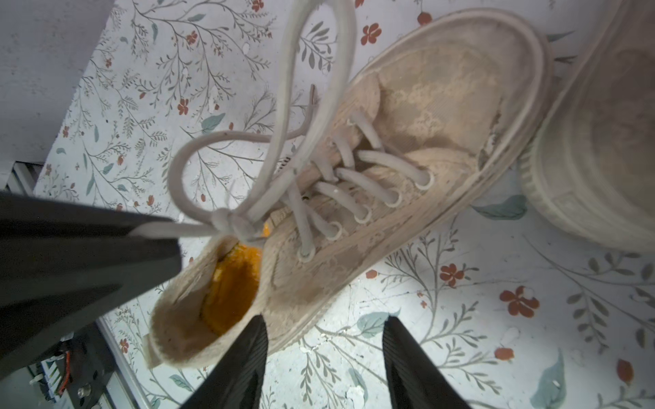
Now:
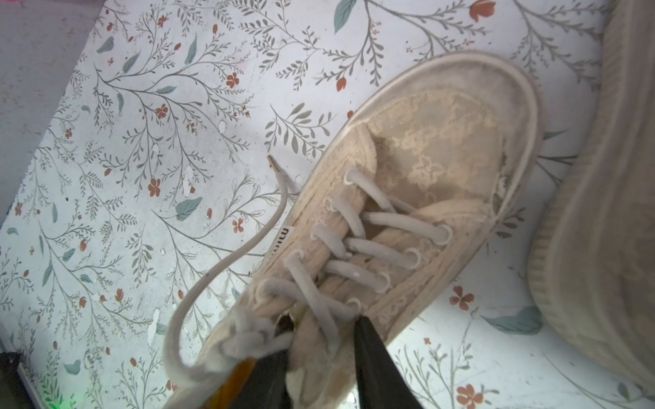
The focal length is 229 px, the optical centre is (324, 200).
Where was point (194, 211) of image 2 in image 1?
[217, 125]
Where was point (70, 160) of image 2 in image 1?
[109, 86]
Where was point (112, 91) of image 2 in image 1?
[147, 22]
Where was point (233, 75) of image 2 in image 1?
[258, 0]
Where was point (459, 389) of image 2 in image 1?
[442, 267]
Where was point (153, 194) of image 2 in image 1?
[181, 113]
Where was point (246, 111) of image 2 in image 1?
[268, 33]
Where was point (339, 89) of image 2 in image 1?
[357, 6]
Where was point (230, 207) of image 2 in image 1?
[250, 120]
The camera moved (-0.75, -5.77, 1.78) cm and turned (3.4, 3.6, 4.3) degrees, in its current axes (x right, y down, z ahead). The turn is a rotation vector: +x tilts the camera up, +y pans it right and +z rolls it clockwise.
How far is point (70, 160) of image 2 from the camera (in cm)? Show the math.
Match in image 1: (109, 86)
Lens distortion: small, but non-square pixels can throw off triangulation
Depth by eye ~ 28.5 cm
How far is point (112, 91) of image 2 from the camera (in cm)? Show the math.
Match in image 1: (147, 22)
Lens distortion: small, but non-square pixels can throw off triangulation
Depth by eye ~ 27.5 cm
